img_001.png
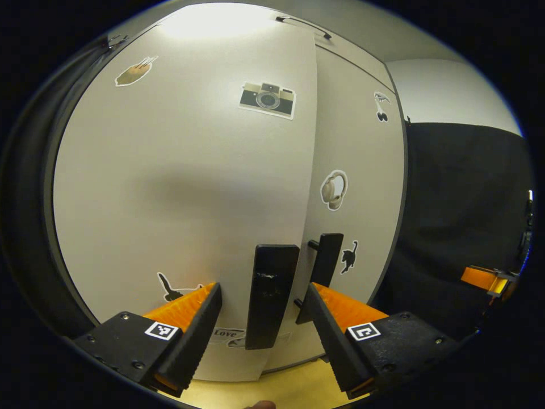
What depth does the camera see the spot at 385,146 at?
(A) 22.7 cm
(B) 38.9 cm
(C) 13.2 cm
A
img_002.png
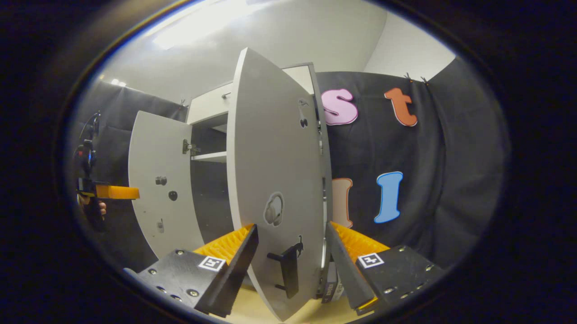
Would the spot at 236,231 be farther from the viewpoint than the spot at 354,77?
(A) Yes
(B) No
B
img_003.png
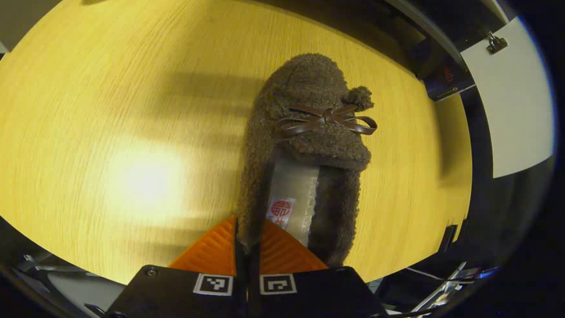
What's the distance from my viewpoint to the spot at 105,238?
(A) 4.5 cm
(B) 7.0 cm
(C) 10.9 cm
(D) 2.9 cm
C
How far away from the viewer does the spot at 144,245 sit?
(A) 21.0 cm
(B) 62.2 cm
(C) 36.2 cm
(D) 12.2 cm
D
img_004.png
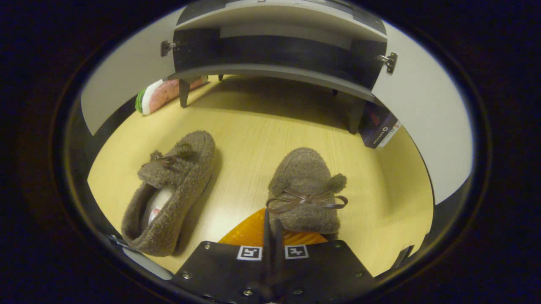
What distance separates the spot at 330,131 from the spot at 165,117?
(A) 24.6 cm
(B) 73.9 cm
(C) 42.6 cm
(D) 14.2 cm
C
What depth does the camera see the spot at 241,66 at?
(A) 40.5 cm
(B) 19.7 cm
B
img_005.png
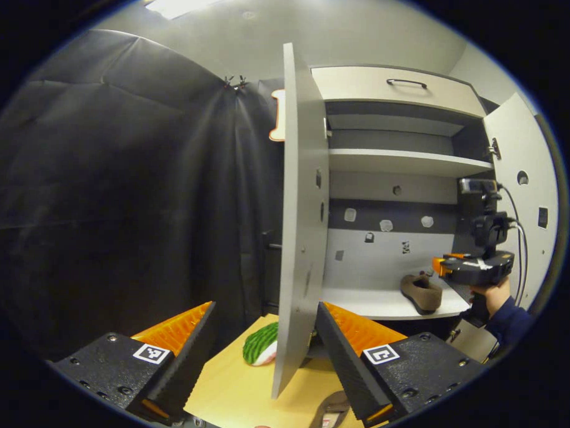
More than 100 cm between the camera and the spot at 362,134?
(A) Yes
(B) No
B
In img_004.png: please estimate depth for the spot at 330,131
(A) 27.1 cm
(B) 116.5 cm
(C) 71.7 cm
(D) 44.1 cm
A
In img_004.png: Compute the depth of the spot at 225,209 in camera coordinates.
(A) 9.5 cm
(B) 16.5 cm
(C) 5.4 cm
B
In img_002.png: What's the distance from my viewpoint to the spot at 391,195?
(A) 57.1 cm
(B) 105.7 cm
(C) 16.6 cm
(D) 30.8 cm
A
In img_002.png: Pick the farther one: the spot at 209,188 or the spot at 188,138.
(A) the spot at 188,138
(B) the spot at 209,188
B
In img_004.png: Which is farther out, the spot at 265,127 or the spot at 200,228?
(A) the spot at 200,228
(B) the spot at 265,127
B
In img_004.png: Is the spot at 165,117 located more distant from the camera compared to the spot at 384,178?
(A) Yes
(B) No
A
